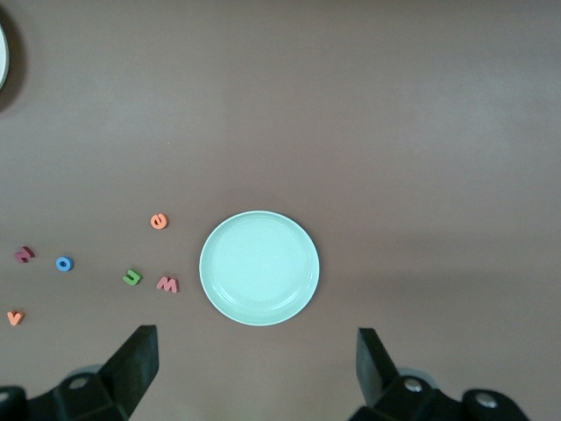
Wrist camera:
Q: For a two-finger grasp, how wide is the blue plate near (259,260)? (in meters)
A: 0.198 m
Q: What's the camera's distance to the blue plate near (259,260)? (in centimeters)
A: 58.1 cm
